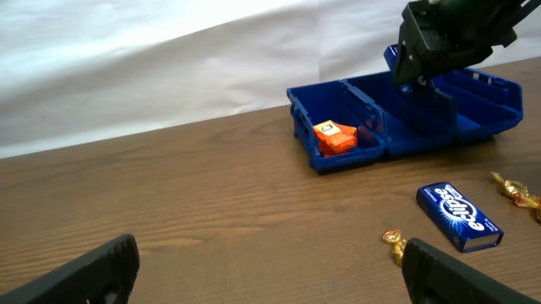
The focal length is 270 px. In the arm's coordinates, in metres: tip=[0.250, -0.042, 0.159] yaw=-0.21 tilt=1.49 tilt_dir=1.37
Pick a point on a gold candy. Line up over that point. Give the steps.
Gold candy: at (391, 236)
Where the gripper would land: below the picture
Offset right in the picture ≈ 0.104 m
Offset up in the picture ≈ 0.141 m
Picture right, in the arm's axes = (cos(yaw), sin(yaw)) = (cos(-0.21), sin(-0.21)) = (0.978, -0.208)
Picture up, in the arm's axes = (-sin(yaw), cos(yaw)) = (0.208, 0.978)
Move = offset right × picture right + offset up × picture up = 0.104 × (0.978, -0.208) + 0.141 × (0.208, 0.978) = (0.131, 0.116) m
Target = tip + move = (0.250, -0.042) + (0.131, 0.116) = (0.381, 0.074) m
Length of the move = √(0.131² + 0.116²) = 0.175 m
Lined up already (within 0.02 m)? 0.175 ≥ 0.02, so no
